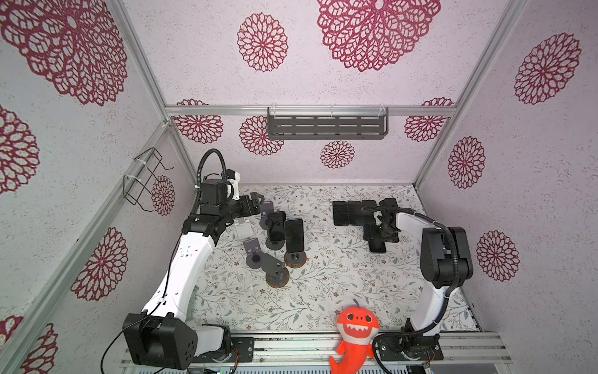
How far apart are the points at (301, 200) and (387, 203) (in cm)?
45.5
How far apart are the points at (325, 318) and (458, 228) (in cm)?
52.0
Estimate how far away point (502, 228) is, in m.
0.776
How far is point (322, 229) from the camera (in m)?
1.067
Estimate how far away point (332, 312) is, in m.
0.835
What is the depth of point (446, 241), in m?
0.579
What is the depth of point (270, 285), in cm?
89.6
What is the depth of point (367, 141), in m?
1.098
